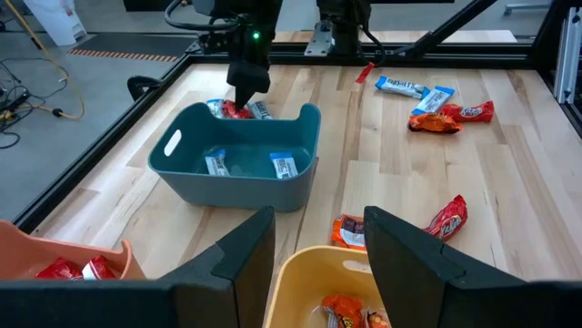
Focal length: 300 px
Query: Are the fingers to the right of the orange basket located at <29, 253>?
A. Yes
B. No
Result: A
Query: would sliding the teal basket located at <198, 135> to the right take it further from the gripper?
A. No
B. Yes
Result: A
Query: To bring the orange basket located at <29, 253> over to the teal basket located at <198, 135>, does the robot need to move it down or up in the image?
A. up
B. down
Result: A
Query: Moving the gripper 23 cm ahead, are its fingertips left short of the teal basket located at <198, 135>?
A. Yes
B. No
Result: A
